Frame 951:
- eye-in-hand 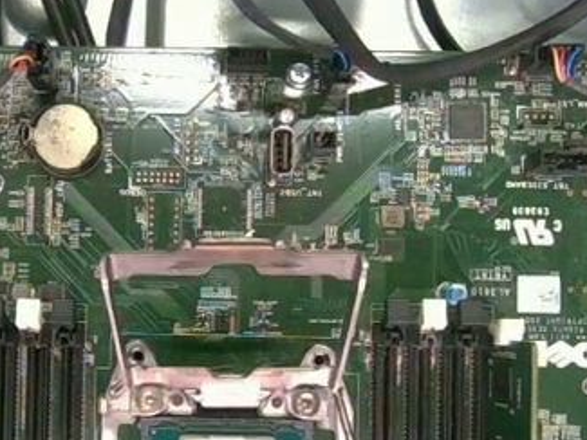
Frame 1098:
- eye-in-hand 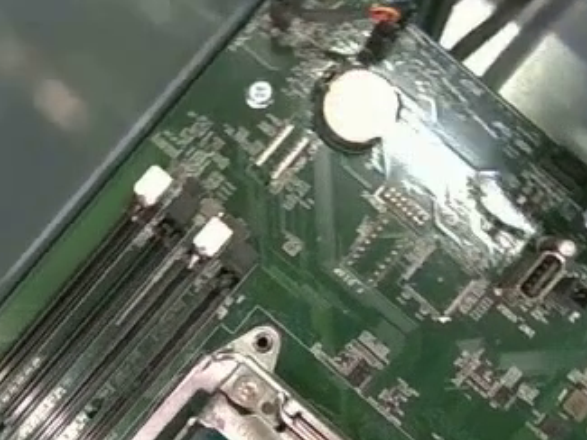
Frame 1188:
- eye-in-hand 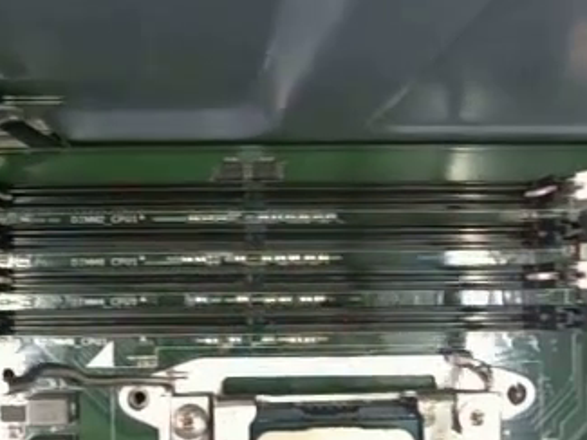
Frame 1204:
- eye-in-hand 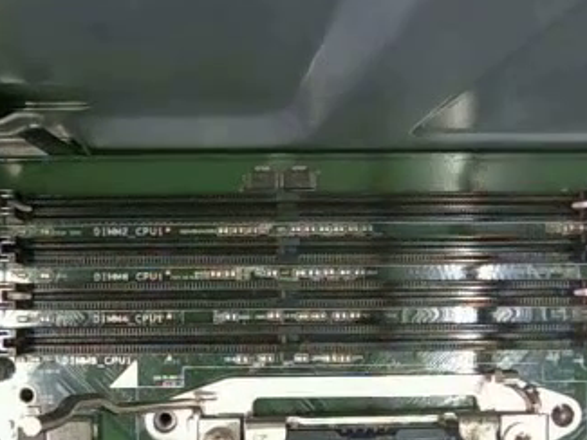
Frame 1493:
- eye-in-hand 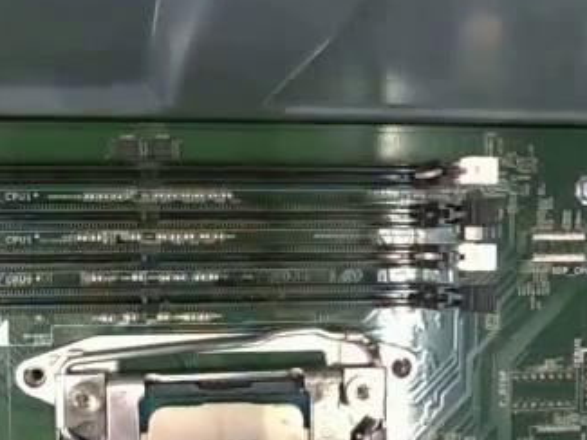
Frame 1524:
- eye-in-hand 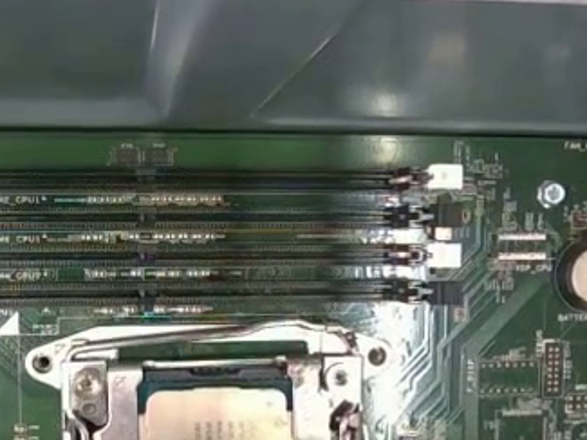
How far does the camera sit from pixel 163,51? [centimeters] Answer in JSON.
{"estimate_cm": 13.3}
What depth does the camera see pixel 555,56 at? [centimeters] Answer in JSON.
{"estimate_cm": 14.0}
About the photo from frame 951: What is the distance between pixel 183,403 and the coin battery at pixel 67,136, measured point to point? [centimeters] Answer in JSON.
{"estimate_cm": 8.8}
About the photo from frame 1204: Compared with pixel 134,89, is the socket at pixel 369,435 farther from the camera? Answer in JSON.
{"estimate": true}
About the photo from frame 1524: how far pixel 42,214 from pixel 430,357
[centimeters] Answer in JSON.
{"estimate_cm": 11.9}
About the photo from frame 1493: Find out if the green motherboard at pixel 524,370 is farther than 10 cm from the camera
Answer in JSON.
{"estimate": true}
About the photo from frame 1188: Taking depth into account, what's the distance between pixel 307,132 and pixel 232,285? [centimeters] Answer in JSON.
{"estimate_cm": 4.2}
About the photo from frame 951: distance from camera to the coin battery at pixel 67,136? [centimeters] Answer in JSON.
{"estimate_cm": 21.3}
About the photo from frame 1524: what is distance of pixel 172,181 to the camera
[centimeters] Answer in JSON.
{"estimate_cm": 19.7}
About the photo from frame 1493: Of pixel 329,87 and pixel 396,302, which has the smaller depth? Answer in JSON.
{"estimate": "pixel 329,87"}
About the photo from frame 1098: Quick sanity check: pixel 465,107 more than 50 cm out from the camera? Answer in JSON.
{"estimate": false}
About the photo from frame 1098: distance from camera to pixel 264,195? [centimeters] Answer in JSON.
{"estimate_cm": 20.6}
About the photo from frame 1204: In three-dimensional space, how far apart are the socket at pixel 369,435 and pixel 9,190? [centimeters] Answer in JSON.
{"estimate_cm": 9.9}
